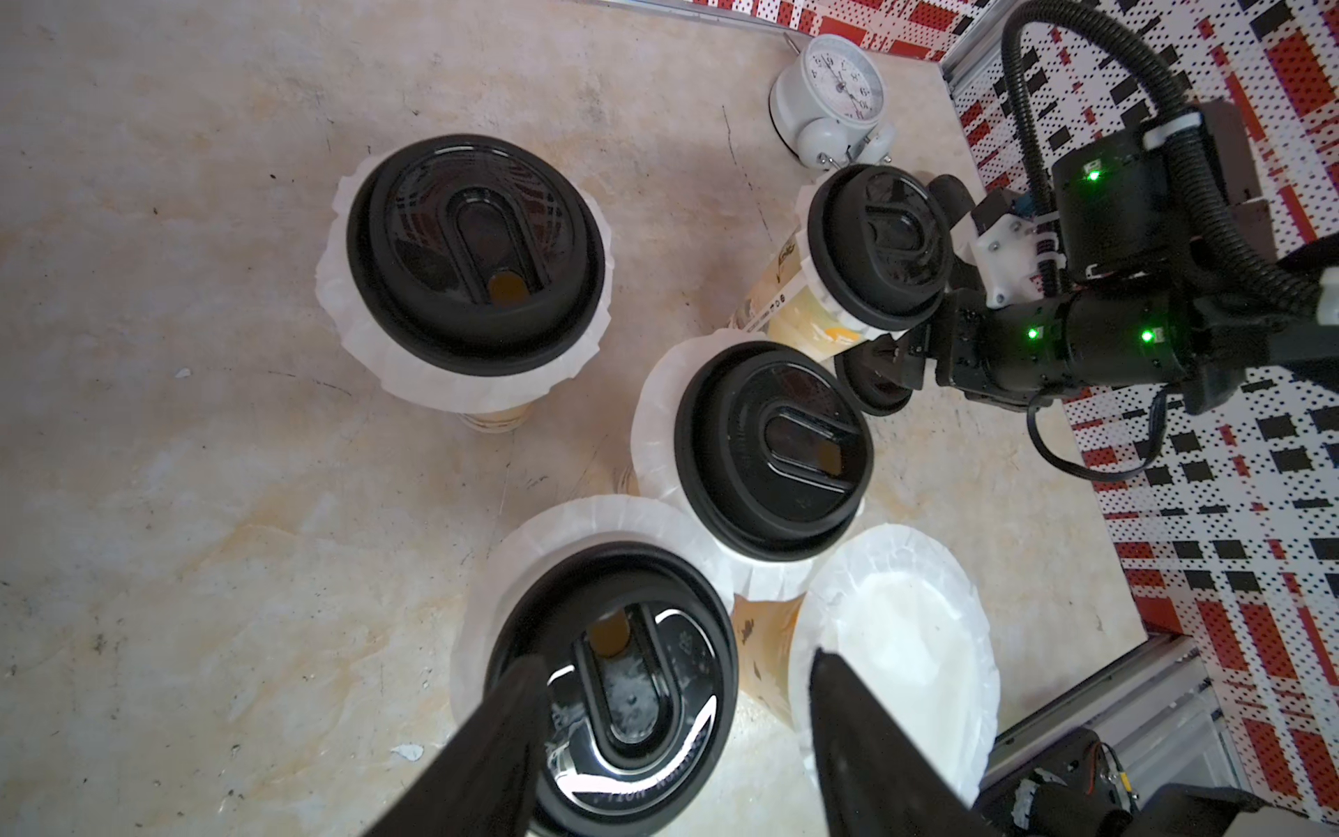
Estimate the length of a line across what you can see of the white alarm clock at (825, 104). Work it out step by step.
Real size ~ 12.5 cm
Edge pixels: (771, 117), (884, 91)
Apparent size = sqrt((884 - 771)**2 + (117 - 91)**2) = 116 px
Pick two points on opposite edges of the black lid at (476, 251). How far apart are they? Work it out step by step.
Real size ~ 8.2 cm
Edge pixels: (410, 351), (539, 159)
Apparent size = sqrt((539 - 410)**2 + (351 - 159)**2) = 231 px
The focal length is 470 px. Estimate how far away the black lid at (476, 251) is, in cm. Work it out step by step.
Distance from the camera = focal length * real size / apparent size = 470 * 8.2 / 231 = 16.7 cm
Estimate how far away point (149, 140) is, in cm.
30.0
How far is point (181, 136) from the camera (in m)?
0.307
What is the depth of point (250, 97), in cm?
32.8
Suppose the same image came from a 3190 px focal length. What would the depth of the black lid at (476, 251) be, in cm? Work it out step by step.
Distance from the camera = focal length * real size / apparent size = 3190 * 8.2 / 231 = 113.2 cm
